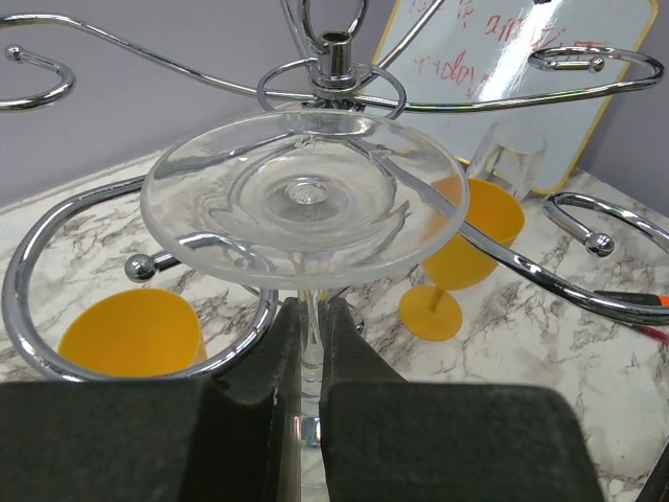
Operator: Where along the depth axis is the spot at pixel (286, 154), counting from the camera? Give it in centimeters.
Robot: ~15.5 centimetres
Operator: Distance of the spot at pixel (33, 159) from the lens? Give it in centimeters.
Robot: ~53.4 centimetres
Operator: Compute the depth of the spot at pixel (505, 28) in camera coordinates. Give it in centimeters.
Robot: ~59.2 centimetres
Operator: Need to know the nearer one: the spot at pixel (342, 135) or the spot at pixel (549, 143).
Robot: the spot at pixel (342, 135)
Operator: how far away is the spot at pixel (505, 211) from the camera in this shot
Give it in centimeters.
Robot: ~37.3 centimetres
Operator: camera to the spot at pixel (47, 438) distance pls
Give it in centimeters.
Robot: ~3.1 centimetres
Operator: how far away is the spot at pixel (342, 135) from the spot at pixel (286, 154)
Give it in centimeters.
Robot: ~2.4 centimetres
